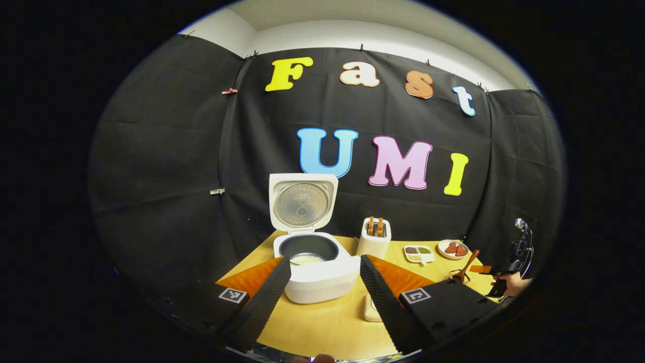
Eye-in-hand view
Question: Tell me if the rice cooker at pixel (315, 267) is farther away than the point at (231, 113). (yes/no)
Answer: No.

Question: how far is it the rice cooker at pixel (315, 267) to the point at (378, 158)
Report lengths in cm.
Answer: Approximately 67.5 centimetres.

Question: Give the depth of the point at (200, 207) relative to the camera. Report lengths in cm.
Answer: Approximately 72.5 centimetres.

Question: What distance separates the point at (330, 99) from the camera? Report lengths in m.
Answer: Approximately 0.783 metres.

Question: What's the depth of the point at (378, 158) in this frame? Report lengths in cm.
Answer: Approximately 81.3 centimetres.

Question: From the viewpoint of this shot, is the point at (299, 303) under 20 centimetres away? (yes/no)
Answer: No.

